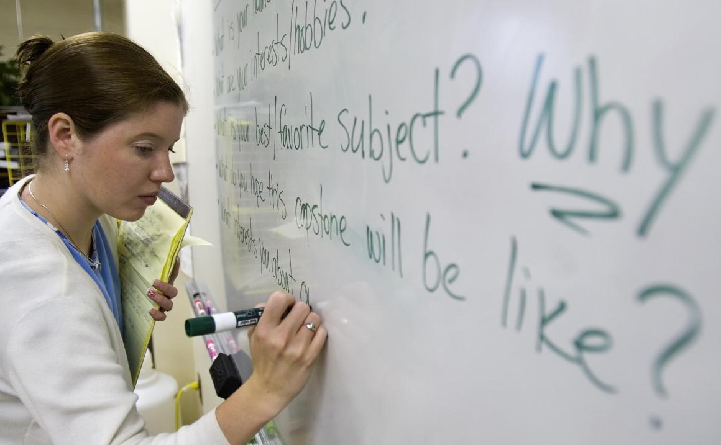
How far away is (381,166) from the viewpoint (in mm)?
413

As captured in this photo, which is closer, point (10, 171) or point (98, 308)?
point (98, 308)

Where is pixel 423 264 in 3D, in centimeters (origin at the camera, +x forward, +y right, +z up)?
(36, 5, -3)

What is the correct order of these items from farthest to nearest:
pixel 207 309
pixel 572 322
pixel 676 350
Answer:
pixel 207 309 → pixel 572 322 → pixel 676 350

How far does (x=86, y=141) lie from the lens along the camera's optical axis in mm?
646

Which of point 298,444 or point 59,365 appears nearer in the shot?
point 59,365

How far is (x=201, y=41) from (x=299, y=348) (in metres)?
1.01

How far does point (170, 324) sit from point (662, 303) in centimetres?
214

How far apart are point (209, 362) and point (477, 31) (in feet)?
5.42

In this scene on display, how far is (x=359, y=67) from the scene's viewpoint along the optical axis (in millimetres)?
436

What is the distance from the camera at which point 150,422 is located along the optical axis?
1762 millimetres

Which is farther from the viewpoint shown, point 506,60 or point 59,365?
point 59,365

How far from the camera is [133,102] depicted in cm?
64

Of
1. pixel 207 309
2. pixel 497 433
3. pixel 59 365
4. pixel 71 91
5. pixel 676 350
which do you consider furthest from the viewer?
pixel 207 309

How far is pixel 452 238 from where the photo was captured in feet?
1.08

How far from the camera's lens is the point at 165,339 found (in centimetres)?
209

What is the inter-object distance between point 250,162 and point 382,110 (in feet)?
1.57

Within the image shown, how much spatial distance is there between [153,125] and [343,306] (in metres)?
0.38

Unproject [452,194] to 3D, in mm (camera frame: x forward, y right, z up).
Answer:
(328, 62, 19)

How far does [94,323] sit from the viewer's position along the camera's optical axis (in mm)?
540

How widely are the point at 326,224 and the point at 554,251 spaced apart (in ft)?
1.01

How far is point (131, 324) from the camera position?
0.83 m

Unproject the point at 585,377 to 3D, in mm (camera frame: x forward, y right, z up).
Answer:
(243, 113, -78)
